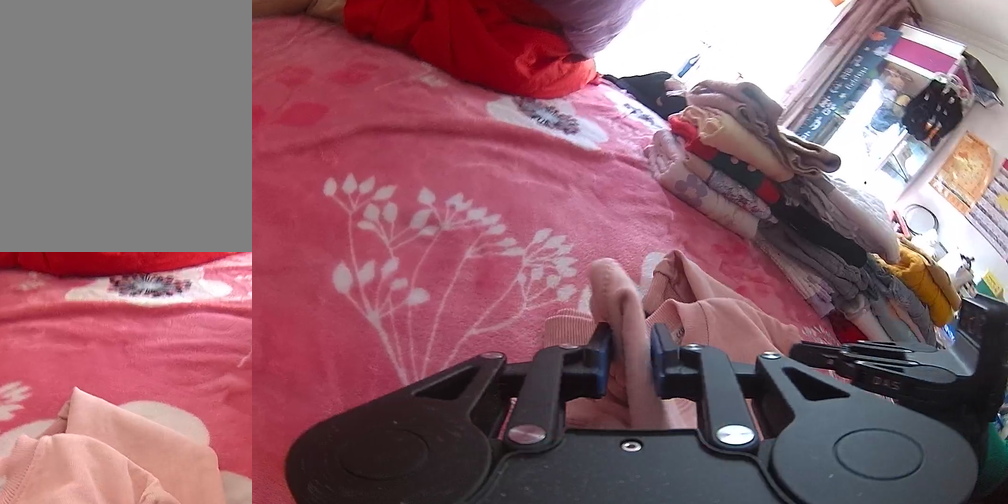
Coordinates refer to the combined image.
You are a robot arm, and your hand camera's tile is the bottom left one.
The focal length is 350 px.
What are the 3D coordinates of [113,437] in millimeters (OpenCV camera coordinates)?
(-7, 33, 199)

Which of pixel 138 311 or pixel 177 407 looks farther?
pixel 138 311

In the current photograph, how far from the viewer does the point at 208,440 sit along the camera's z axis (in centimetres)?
25.3

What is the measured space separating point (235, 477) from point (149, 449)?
75 mm

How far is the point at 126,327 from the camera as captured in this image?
39.5cm

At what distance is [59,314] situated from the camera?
0.42 metres

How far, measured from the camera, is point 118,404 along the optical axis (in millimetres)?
289

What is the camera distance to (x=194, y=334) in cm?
37.4

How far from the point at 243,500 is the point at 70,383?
0.18 metres

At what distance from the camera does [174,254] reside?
1.830 feet

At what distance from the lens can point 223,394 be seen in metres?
0.29

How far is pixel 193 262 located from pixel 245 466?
0.44 metres

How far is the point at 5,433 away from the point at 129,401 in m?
0.11

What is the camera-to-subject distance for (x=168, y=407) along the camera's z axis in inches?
11.13

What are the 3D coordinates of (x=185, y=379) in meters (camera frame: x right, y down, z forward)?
(0.052, 0.001, 0.313)

